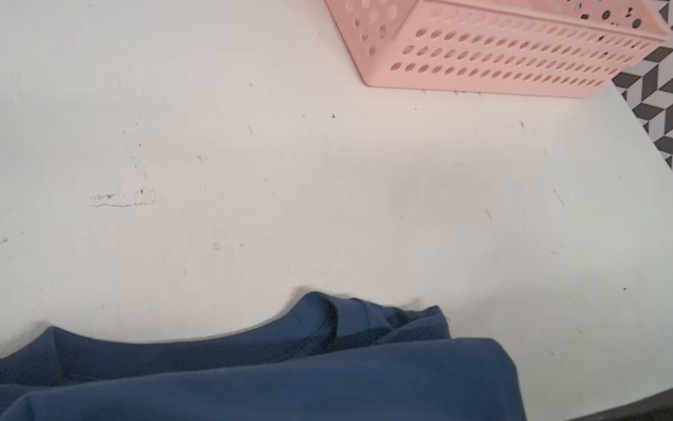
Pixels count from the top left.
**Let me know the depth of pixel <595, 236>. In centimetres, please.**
Approx. 47.3 centimetres

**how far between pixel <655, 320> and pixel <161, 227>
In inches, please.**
Approx. 16.5 inches

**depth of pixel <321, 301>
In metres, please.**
Approx. 0.274 metres

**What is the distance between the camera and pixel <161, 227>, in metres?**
Approx. 0.252 metres

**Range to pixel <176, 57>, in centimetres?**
Approx. 32.6 centimetres

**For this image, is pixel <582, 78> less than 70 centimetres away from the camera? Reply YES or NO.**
YES

